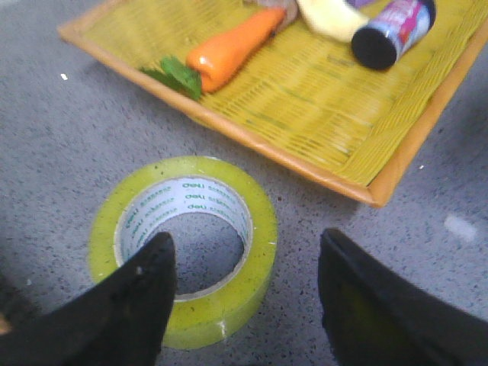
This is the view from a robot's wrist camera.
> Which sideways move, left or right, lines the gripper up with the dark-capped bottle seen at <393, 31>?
Right
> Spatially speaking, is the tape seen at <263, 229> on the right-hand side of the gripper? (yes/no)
Yes
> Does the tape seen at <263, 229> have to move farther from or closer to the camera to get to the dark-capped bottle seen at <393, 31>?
Farther
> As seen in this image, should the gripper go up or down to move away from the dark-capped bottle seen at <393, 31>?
Down
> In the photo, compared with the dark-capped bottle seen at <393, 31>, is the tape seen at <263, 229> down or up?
Down
